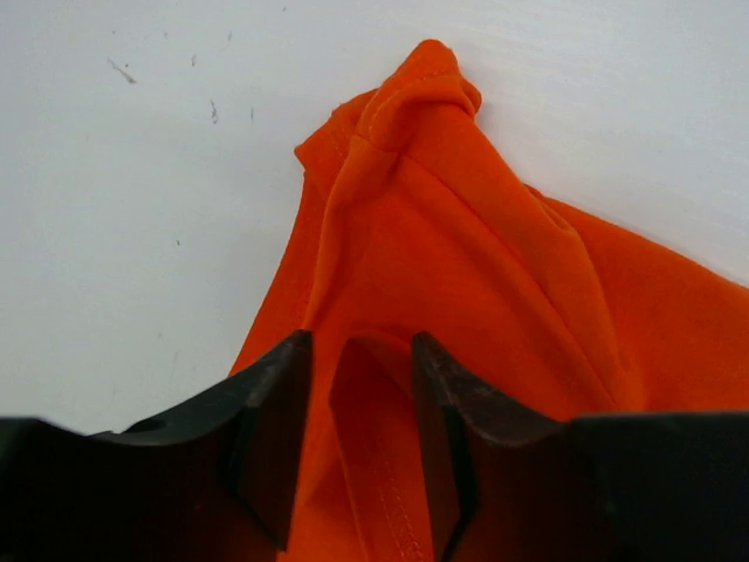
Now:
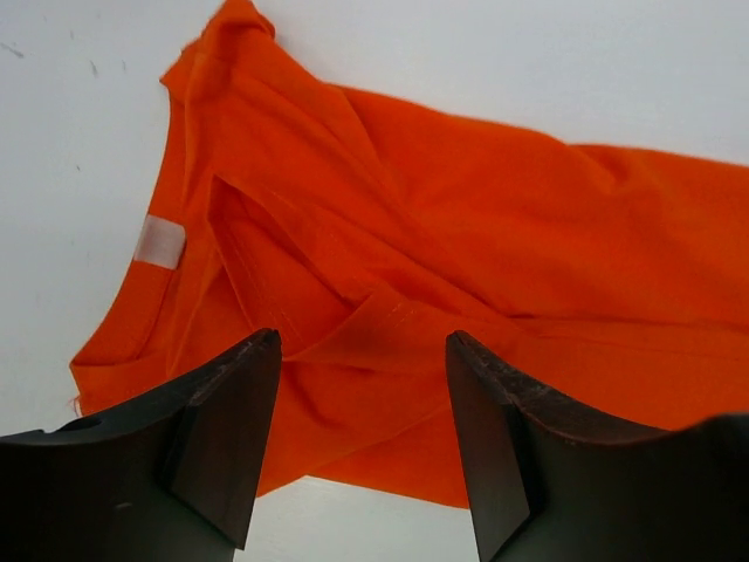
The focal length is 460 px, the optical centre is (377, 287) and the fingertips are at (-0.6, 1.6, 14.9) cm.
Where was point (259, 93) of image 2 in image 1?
[435, 198]
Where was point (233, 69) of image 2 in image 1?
[404, 159]
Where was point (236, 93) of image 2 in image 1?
[403, 192]
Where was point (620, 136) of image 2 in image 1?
out of view
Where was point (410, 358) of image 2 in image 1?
out of view
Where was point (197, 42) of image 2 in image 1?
[359, 112]
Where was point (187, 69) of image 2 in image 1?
[337, 152]
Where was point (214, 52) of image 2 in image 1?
[382, 141]
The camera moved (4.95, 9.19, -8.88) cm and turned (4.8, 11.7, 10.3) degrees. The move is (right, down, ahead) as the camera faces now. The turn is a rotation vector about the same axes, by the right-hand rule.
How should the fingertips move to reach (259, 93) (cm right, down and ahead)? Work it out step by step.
In image 1: (435, 198)
Lens distortion: small
With the camera's turn undone = (435, 198) rotated by (-4.8, -11.7, -10.3) degrees = (328, 237)
Disparity in y = 237 − 93 = 144 px
Pixels from centre = 237 − 287 = -50 px
Depth = (focal length × move down − pixels from centre × move ahead) / disparity = (460 × 9.19 − (-50) × (-8.88)) / 144 = (4227.4 − 444) / 144 = 3783.4 / 144 = 26.3 cm
Right of the camera = (x − centre x) × depth / focal length = (259 − 377) × 26.3 / 460 = -6.7 cm
Down from the camera = (y − centre y) × depth / focal length = (93 − 287) × 26.3 / 460 = -11.1 cm
From the fingertips = (right, down, depth) − fingertips = (-6.7, -11.1, 26.3) − (-0.6, 1.6, 14.9) = (-6.1, -12.7, 11.4) cm
Between the fingers? no
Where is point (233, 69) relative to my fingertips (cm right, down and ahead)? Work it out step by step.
In image 1: (404, 159)
Lens distortion: small
With the camera's turn undone = (404, 159) rotated by (-4.8, -11.7, -10.3) degrees = (291, 204)
Disparity in y = 204 − 69 = 135 px
Pixels from centre = 204 − 287 = -83 px
Depth = (focal length × move down − pixels from centre × move ahead) / disparity = (460 × 9.19 − (-83) × (-8.88)) / 135 = (4227.4 − 737.04) / 135 = 3490.36 / 135 = 25.9 cm
Right of the camera ≈ -8.2 cm
Down from the camera ≈ -12.4 cm
From the fingertips = (right, down, depth) − fingertips = (-8.2, -12.4, 25.9) − (-0.6, 1.6, 14.9) = (-7.6, -14.0, 11.0) cm
Between the fingers? no
